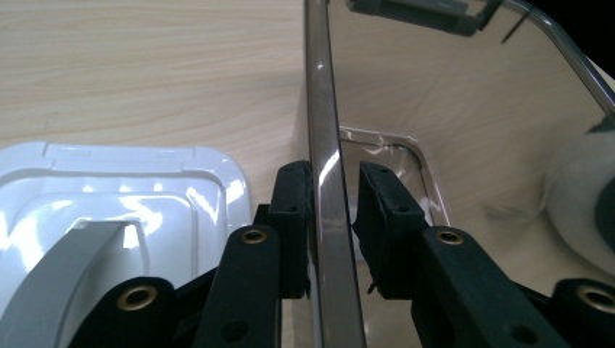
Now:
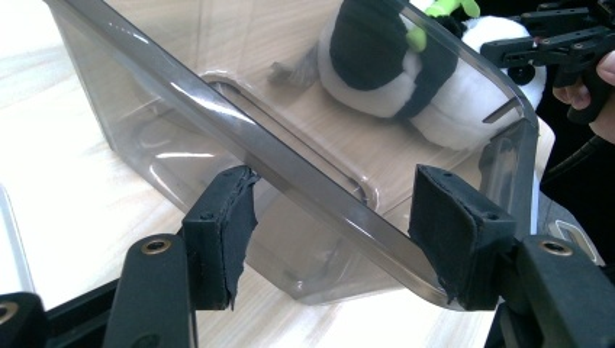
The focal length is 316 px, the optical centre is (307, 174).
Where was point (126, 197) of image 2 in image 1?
hidden
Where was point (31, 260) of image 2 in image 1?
hidden
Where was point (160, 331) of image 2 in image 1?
on the gripper
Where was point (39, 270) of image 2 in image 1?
hidden
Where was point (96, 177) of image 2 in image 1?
hidden
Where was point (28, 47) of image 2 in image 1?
[275, 81]
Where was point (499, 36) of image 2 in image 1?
out of view
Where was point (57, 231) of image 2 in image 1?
hidden
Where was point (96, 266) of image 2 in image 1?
hidden
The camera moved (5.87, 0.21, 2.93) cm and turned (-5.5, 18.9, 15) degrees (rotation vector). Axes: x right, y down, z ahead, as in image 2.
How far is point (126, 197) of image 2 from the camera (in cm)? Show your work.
Match in image 1: hidden, so can't triangulate
Estimated depth ~ 20.0 cm
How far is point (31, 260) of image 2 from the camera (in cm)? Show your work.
Match in image 1: hidden, so can't triangulate
Estimated depth ~ 16.6 cm
